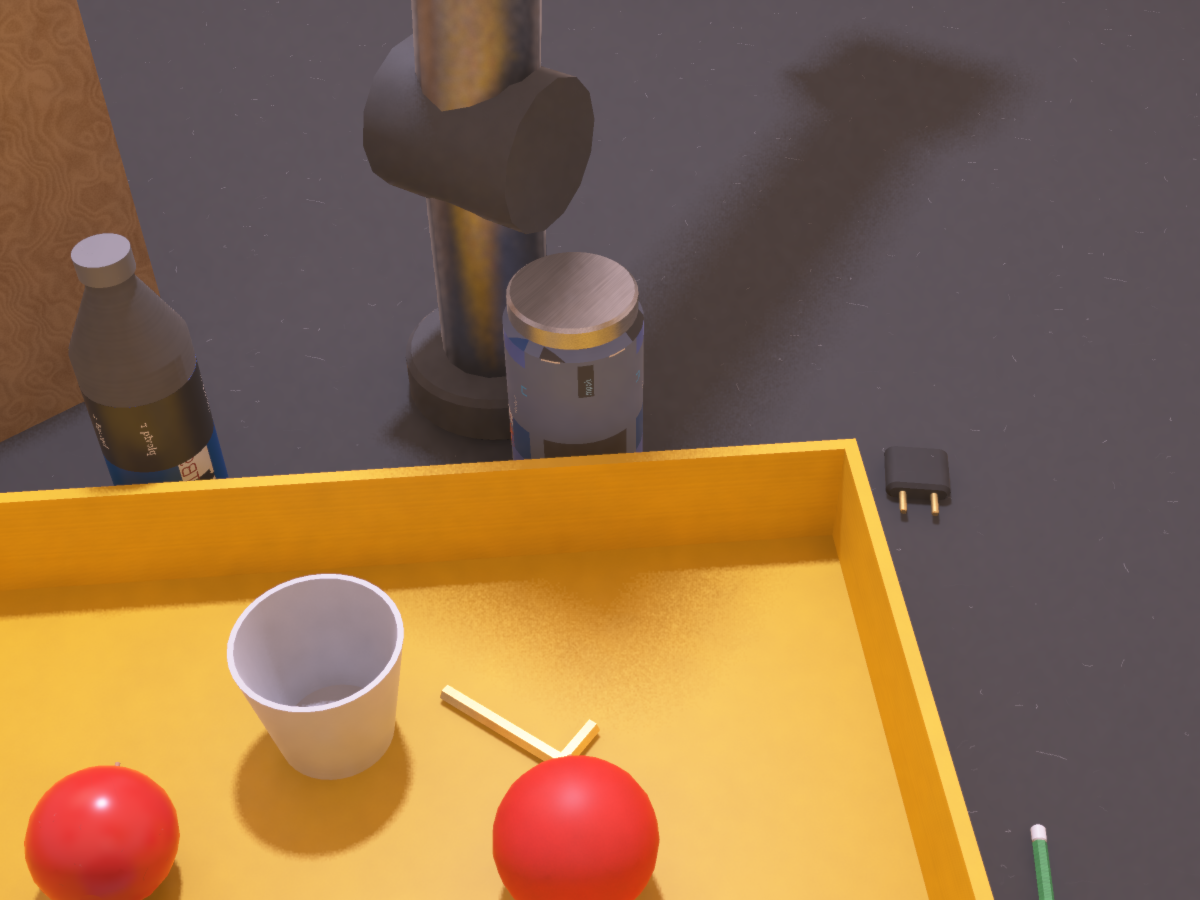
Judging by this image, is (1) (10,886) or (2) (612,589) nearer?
(1) (10,886)

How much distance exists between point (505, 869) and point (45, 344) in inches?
19.11

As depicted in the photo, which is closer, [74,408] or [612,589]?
[612,589]

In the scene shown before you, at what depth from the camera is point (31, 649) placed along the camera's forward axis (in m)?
0.812

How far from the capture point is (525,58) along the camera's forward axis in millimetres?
789

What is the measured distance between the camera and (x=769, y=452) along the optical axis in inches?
32.09

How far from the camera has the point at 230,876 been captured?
0.708 metres

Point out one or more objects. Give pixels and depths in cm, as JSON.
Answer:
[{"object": "jar", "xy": [574, 358], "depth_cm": 79.4}, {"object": "charger", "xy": [917, 475], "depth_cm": 88.7}]

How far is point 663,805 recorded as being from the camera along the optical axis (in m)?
0.734

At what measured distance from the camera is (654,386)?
0.970 meters

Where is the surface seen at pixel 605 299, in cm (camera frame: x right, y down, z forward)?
(0.3, -8.4, 80.2)

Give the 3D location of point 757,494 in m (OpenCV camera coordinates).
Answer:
(0.091, 0.026, 0.837)

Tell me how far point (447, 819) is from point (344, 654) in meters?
0.107

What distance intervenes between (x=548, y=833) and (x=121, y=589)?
0.338 meters

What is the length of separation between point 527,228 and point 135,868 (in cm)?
39.9

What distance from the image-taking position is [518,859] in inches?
25.48

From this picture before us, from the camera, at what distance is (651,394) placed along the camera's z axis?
965 mm

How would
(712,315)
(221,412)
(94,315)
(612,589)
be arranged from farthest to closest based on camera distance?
1. (712,315)
2. (221,412)
3. (612,589)
4. (94,315)
